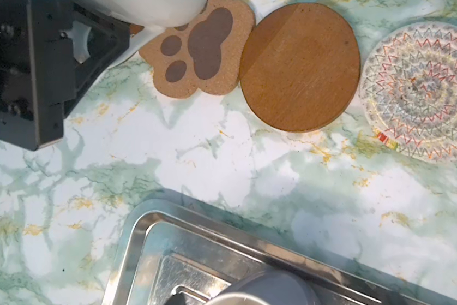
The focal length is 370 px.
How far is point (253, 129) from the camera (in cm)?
33.5
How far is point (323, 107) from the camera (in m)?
0.310
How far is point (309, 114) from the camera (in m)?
0.313
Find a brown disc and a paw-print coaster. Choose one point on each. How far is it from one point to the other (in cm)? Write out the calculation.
Brown disc: at (299, 65), depth ≈ 32.3 cm
Paw-print coaster: at (193, 55), depth ≈ 36.2 cm
Gap across the image ≈ 10.2 cm
Depth gap = 36.2 - 32.3 = 3.9 cm
Straight-line distance = sqrt(gap across the image^2 + depth gap^2) = sqrt(10.2^2 + 3.9^2) = 10.9 cm
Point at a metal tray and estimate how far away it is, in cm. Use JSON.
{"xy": [186, 253], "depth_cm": 33.3}
